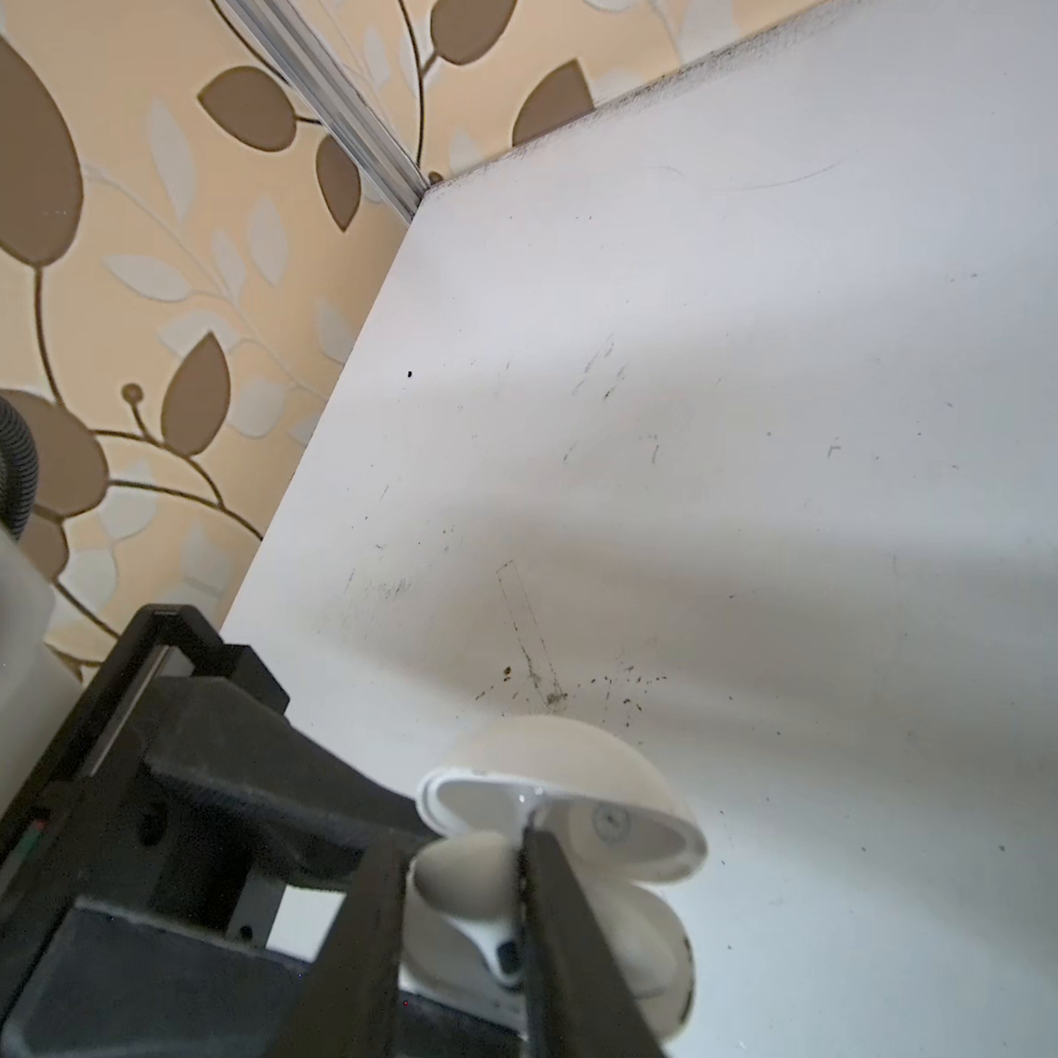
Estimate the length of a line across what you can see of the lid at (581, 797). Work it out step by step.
Real size ≈ 4.2 cm
Edge pixels: (445, 760), (700, 830)
Size in the image = √((700 - 445)² + (830 - 760)²) = 264 px
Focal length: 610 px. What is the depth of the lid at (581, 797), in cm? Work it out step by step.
Depth = focal length · real size / size in the image = 610 · 4.2 / 264 = 9.7 cm
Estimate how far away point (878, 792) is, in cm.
20.2
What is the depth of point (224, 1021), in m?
0.096
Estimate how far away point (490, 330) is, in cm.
46.1
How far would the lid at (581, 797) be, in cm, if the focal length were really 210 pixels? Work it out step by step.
Depth = focal length · real size / size in the image = 210 · 4.2 / 264 = 3.3 cm
